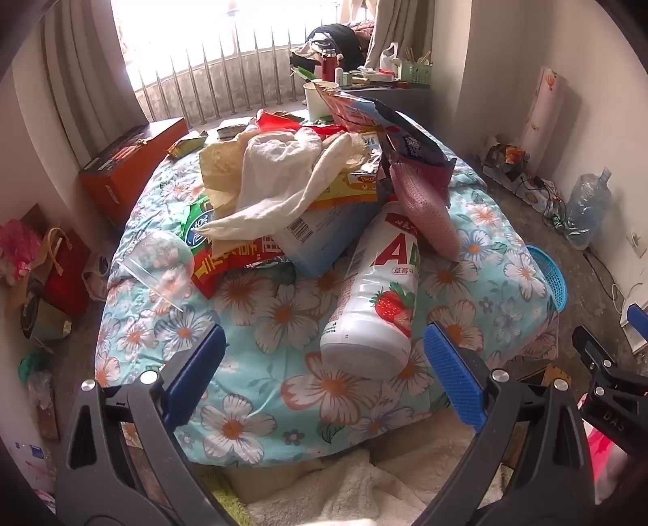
Q: I'd like the distance from the camera to the point at (294, 303).
(A) 350 mm
(B) 105 mm
(C) 157 mm
(D) 235 mm
A: D
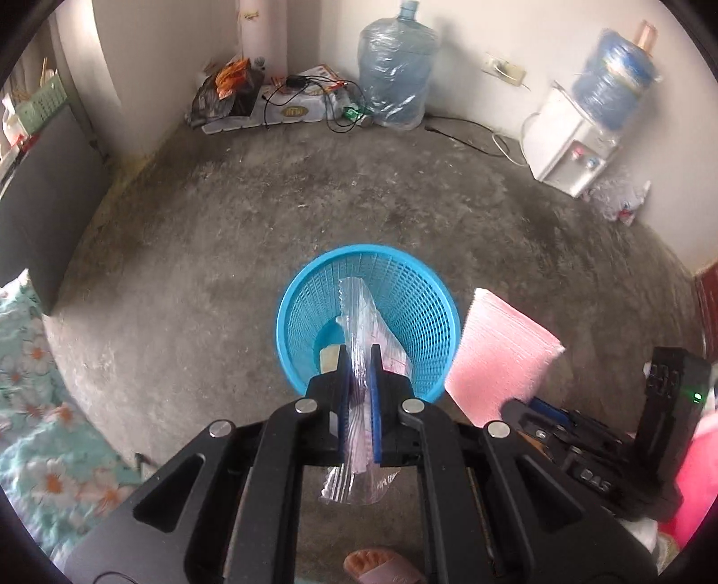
Q: I'd like the distance from the camera to the point at (517, 199).
(A) 810 mm
(B) 1176 mm
A: A
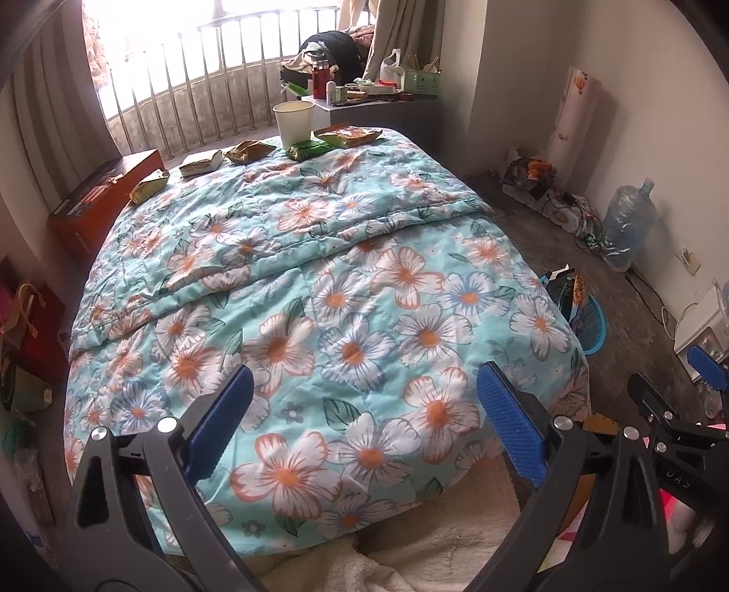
Q: I'd like the distance from the camera to the point at (178, 278).
(A) 136 mm
(B) 488 mm
(C) 72 mm
(D) 257 mm
A: D
